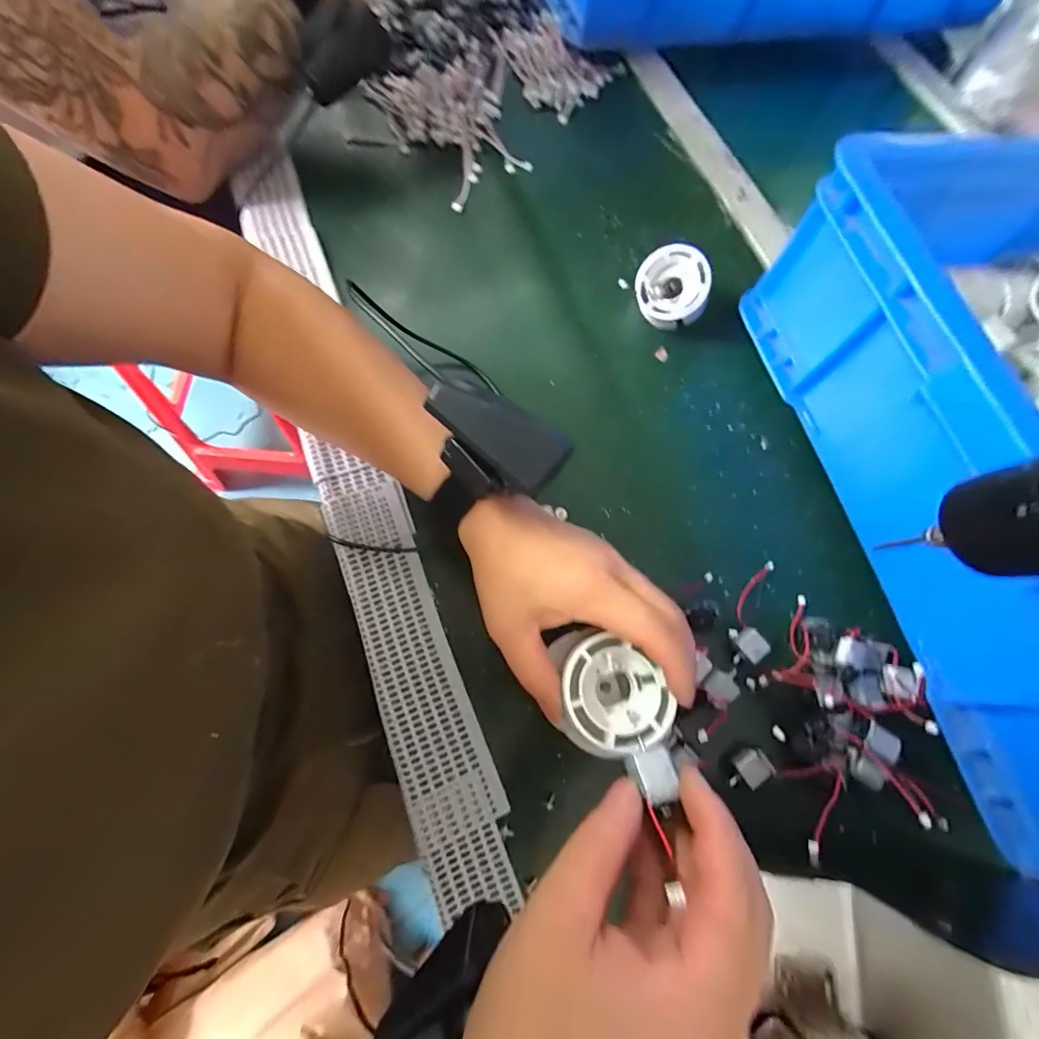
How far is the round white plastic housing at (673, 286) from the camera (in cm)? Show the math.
Endpoints: (672, 243), (672, 330)
Physical size ~ 6.9 cm
Apparent size = 330 - 243 = 87 px
Focal length ~ 460 px
Depth = focal length * physical size / apparent size = 460 * 6.9 / 87 = 36.5 cm
